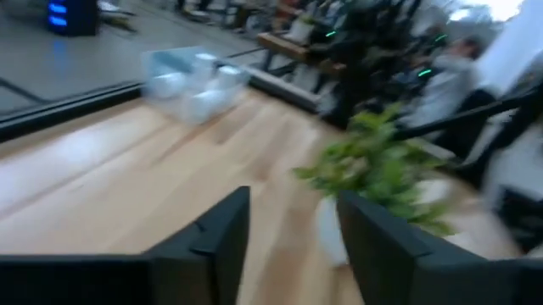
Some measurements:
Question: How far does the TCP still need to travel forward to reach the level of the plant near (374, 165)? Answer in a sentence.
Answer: Counting only the direction the gripper points, the plant near (374, 165) is ahead of the jaw tips by 6.2 inches.

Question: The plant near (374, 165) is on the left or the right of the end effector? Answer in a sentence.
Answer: For alignment with the plant near (374, 165), the direction of travel is right.

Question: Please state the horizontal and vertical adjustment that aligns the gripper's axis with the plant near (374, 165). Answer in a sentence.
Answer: It's 3.6 inches to the right and 1.9 inches down in the gripper's frame.

